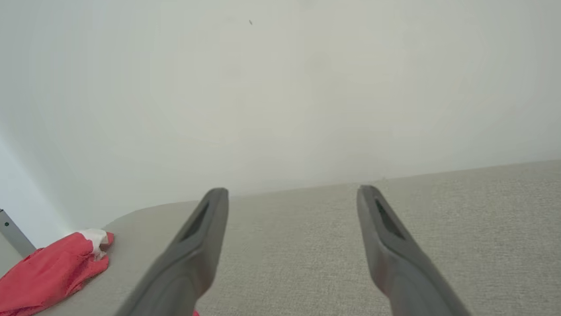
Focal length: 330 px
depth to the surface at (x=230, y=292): 30.9 centimeters
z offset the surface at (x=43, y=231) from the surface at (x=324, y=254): 81.1 centimeters
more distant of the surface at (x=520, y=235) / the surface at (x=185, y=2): the surface at (x=185, y=2)
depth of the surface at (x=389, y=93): 52.2 centimeters
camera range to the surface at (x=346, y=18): 49.8 centimeters
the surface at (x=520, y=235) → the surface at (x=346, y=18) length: 38.7 centimeters
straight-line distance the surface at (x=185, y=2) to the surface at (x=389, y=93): 39.5 centimeters
